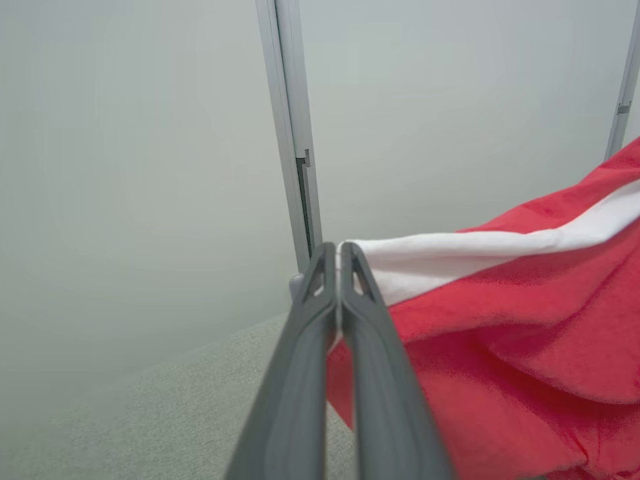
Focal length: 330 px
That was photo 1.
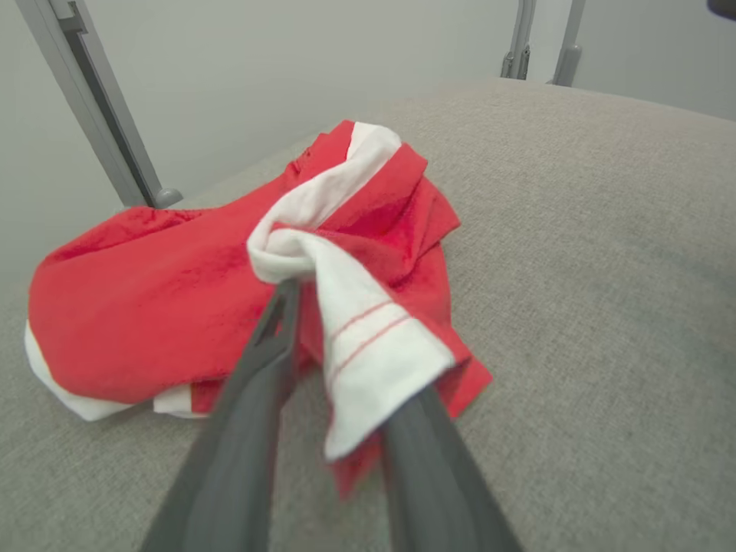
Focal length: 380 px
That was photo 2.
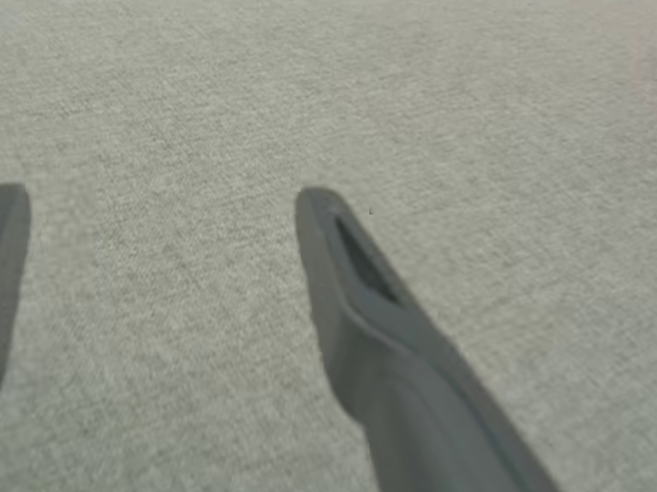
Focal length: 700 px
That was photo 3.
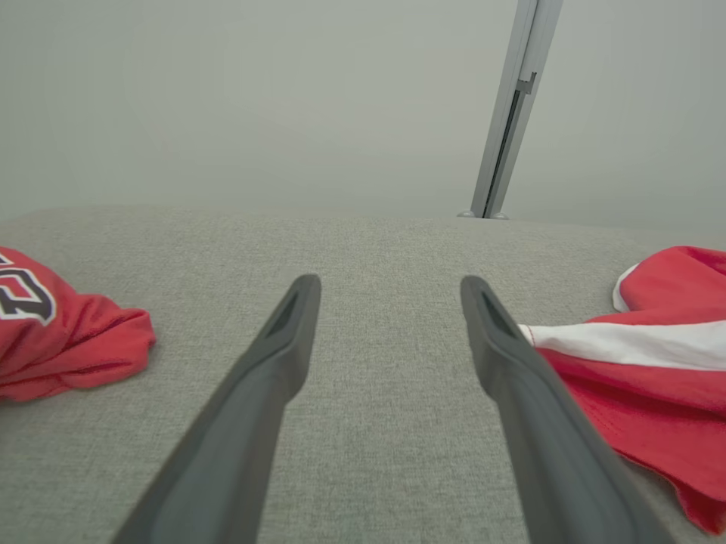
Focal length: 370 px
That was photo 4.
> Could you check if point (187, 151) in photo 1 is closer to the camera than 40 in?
Yes.
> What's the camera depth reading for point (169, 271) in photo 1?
The camera sees point (169, 271) in photo 1 at a depth of 24.0 in.
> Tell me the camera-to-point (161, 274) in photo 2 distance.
Point (161, 274) in photo 2 sits 6.4 in from the camera.
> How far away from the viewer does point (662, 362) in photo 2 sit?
Seen from the camera, point (662, 362) in photo 2 lies at a depth of 7.0 in.
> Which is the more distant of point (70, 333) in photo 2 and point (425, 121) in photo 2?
Seen from the camera, of point (70, 333) in photo 2 and point (425, 121) in photo 2 the further one is point (425, 121) in photo 2.
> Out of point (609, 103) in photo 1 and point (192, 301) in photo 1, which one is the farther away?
Of point (609, 103) in photo 1 and point (192, 301) in photo 1, the one farther from the camera is point (609, 103) in photo 1.
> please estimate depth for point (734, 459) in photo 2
Measured from the camera, point (734, 459) in photo 2 is 5.9 in away.
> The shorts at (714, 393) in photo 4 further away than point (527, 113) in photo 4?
No.
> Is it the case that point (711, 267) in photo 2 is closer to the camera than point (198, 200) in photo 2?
Yes.
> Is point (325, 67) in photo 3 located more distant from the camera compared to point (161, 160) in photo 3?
Yes.
